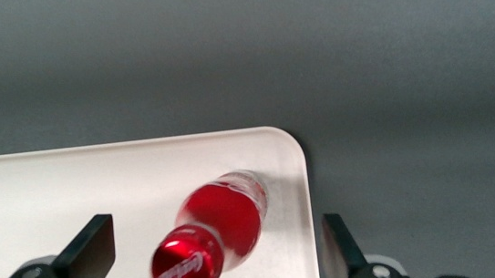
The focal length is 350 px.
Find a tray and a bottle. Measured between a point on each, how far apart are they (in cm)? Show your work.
Tray: at (11, 209), depth ≈ 33.8 cm
Bottle: at (214, 236), depth ≈ 17.3 cm
Difference in the image plane ≈ 21.1 cm
Depth difference = 33.8 − 17.3 = 16.5 cm
Straight-line distance = √(difference in the image plane² + depth difference²) = √(21.1² + 16.5²) = 26.8 cm
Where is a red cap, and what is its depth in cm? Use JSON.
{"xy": [188, 260], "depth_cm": 15.8}
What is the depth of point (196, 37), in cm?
34.1
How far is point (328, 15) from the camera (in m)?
0.330
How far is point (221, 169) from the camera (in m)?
0.321
